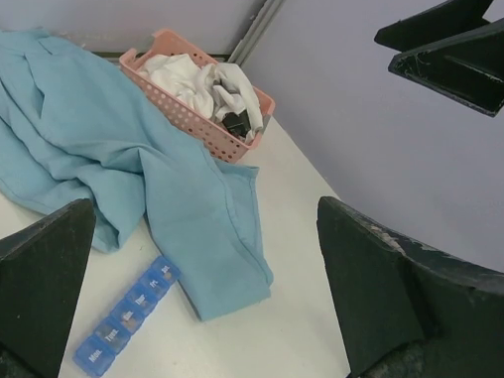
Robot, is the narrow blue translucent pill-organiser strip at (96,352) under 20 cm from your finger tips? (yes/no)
no
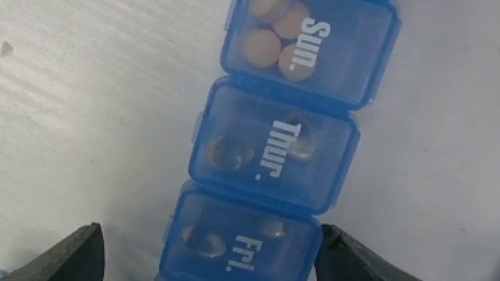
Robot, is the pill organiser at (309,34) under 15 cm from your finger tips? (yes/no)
yes
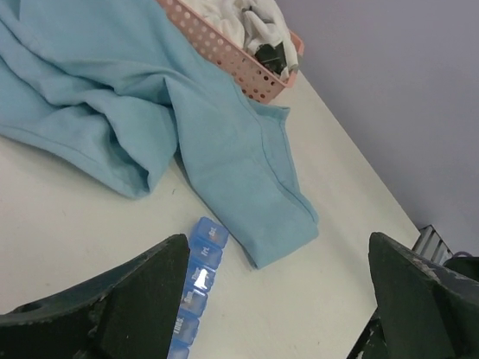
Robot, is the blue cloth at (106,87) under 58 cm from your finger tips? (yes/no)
yes
